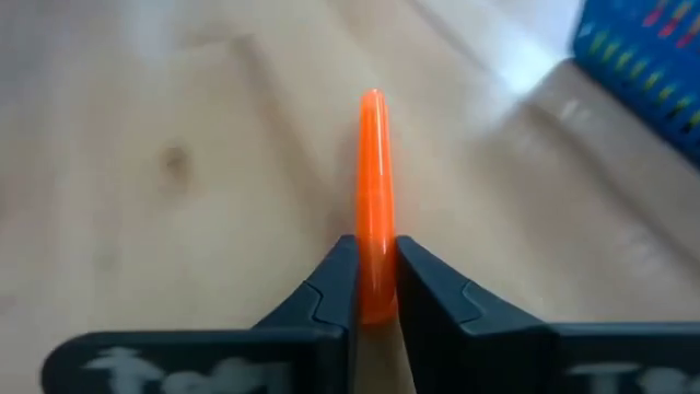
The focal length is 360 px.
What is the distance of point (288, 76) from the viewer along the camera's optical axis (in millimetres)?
158

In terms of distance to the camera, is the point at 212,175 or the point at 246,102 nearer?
the point at 212,175

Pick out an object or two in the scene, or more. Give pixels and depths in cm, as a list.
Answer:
- orange marker [373, 187]: 11.8 cm

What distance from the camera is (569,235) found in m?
0.119

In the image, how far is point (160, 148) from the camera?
13.5 cm

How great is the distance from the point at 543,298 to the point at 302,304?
0.081 meters

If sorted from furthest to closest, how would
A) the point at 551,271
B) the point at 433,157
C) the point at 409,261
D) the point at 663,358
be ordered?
the point at 433,157, the point at 551,271, the point at 409,261, the point at 663,358

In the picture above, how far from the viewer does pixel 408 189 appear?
0.127 meters

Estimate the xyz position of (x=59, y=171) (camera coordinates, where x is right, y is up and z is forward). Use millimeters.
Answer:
(-104, 8, 128)

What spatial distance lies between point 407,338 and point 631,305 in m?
0.074

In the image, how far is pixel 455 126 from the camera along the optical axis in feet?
0.471

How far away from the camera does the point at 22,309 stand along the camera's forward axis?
0.336 ft

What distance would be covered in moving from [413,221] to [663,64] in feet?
0.358

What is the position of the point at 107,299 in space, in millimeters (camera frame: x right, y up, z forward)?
(-71, -31, 104)

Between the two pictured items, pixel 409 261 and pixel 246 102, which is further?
pixel 246 102

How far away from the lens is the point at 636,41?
135mm

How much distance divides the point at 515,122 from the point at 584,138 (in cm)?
2.7

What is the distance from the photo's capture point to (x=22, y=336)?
0.323ft
